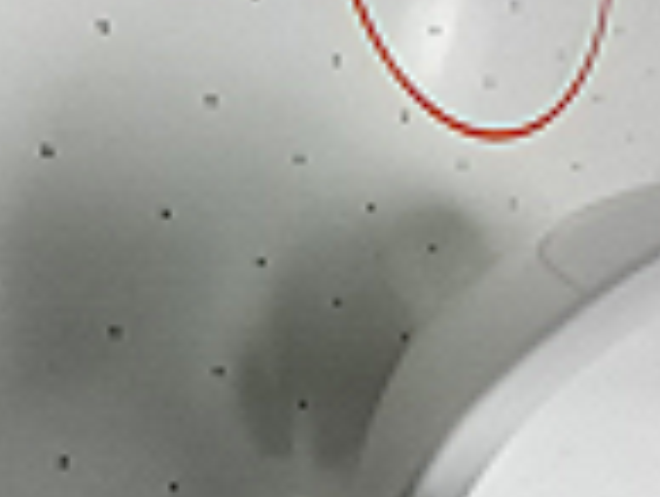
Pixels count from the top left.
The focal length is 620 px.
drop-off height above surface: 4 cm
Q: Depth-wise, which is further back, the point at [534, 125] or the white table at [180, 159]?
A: the point at [534, 125]
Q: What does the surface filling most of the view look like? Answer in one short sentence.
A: It is a pale grey surface dotted with small dark spots.
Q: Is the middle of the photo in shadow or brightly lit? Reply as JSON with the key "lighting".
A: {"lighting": "in shadow"}
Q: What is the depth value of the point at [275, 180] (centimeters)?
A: 14.3 centimeters
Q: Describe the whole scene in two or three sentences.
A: A pale surface with scattered dark dots fills most of the view, and a soft dark shadow falls across it. A curved red line dips in from the top edge. A smooth white and grey rounded shape fills the lower right corner.
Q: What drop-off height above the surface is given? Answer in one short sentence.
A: The drop-off height given is 4 cm.
